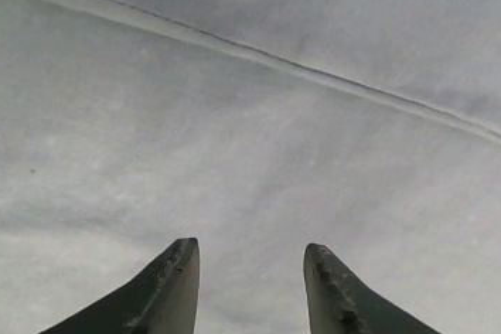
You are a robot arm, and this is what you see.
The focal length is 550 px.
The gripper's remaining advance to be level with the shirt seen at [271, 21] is 65 mm.
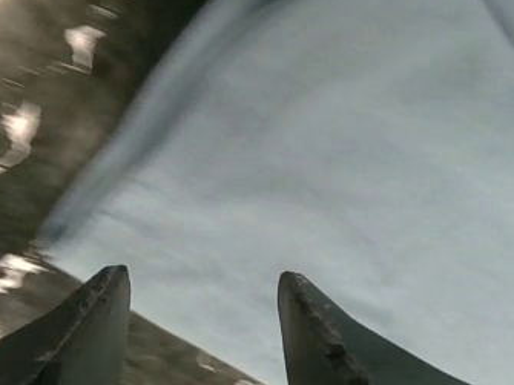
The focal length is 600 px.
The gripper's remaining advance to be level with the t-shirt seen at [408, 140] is 59 mm.
